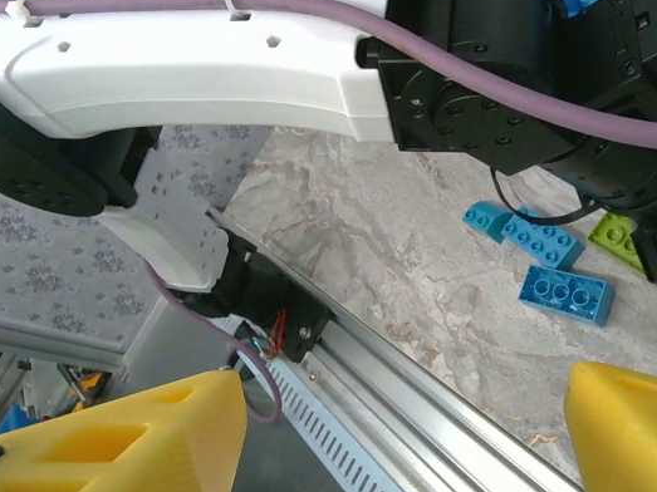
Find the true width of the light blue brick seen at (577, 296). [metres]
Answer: roughly 0.032 m
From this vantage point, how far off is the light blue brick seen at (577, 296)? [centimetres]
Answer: About 36.6 cm from the camera.
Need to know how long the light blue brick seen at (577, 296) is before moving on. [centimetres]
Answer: It's 6.6 cm long.
